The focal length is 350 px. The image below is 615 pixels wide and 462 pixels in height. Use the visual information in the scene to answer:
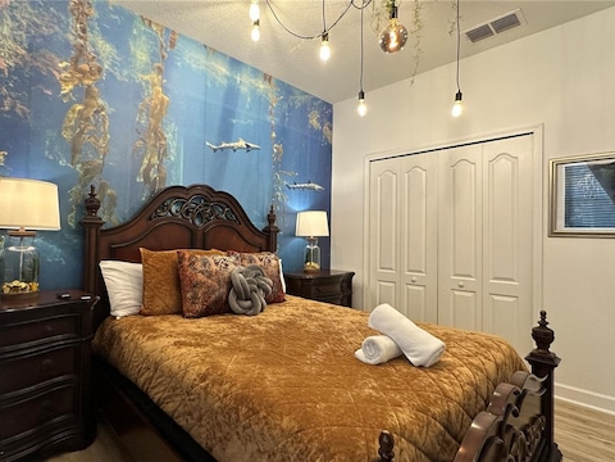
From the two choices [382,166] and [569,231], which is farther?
[382,166]

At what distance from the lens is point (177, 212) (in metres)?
2.80

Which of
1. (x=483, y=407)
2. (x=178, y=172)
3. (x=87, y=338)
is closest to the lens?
(x=483, y=407)

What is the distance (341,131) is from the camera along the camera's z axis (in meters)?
4.34

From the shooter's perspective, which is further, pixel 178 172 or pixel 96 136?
pixel 178 172

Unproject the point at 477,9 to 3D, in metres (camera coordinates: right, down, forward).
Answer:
(1.25, -1.63, 2.71)

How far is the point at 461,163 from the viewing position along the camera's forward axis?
342 centimetres

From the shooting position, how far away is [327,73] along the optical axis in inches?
142

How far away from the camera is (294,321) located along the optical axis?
2.16 m

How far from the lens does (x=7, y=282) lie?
1943 mm

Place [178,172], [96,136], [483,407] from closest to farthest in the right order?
[483,407], [96,136], [178,172]

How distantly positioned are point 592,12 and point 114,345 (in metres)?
4.05

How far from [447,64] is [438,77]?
5.0 inches

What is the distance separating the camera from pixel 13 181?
175 cm

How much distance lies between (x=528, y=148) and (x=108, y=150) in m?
3.34

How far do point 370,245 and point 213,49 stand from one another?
8.37 feet

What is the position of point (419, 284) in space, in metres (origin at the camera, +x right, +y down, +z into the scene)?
(1.12, 0.54, 3.67)

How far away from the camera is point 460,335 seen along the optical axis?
76.0 inches

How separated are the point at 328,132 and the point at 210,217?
6.75ft

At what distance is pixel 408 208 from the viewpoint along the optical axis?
377 cm

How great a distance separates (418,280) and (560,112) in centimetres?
183

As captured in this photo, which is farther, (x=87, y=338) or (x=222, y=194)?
(x=222, y=194)

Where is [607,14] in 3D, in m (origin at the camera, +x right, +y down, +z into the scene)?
(2.19, -1.58, 2.75)
